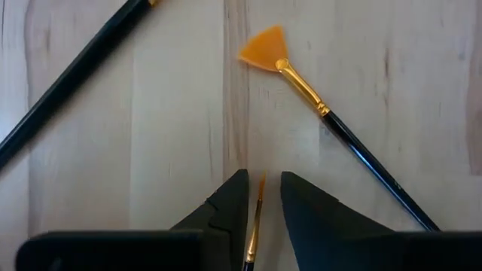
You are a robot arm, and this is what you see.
- Say someone nudges the dark handle straight toward the middle of the picture. Would it slide left or right?
- Right.
- Would a person facing the camera need to reach to their left to get the dark handle?
- No.
